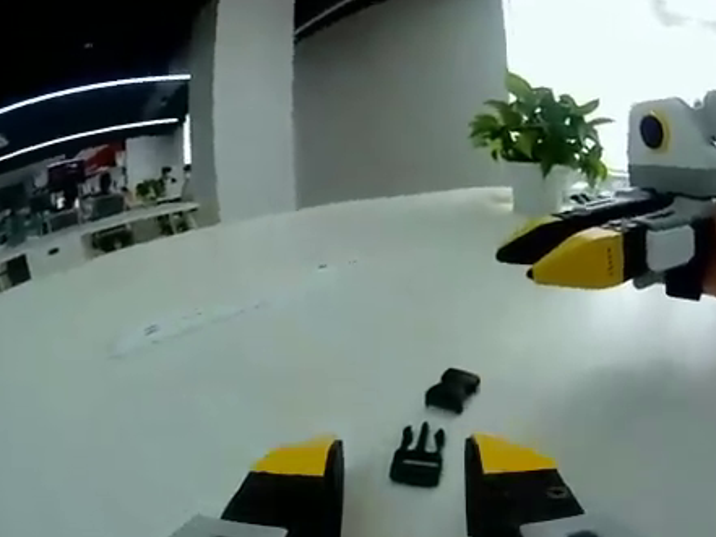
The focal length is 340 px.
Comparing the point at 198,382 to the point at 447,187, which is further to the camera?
the point at 447,187

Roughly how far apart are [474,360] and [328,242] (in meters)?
0.369

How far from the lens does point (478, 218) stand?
0.699 meters

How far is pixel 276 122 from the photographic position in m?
2.532

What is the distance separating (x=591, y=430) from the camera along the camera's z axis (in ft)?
0.402

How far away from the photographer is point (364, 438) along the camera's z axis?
0.473 feet

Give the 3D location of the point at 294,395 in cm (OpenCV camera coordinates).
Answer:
(-3.6, 6.9, 18.0)

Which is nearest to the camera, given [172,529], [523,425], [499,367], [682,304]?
[172,529]

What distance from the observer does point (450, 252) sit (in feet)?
1.458

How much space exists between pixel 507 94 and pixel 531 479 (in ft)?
7.770

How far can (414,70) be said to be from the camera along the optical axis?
2295mm

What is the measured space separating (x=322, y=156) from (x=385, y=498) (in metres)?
3.369

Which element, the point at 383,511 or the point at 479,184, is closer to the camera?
the point at 383,511

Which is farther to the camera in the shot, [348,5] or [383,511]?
[348,5]

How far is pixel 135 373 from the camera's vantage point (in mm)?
197

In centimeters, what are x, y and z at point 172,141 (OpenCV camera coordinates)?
(-311.9, -210.3, 487.0)

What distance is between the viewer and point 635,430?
0.369 ft

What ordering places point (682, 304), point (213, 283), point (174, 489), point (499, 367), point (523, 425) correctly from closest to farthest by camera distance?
1. point (174, 489)
2. point (523, 425)
3. point (499, 367)
4. point (682, 304)
5. point (213, 283)

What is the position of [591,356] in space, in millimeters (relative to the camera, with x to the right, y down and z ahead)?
(151, 57, 182)

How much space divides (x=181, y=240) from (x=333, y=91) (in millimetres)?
2747

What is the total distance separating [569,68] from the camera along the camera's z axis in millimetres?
1580

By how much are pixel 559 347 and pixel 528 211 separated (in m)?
0.654

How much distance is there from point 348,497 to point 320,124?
3.412 metres
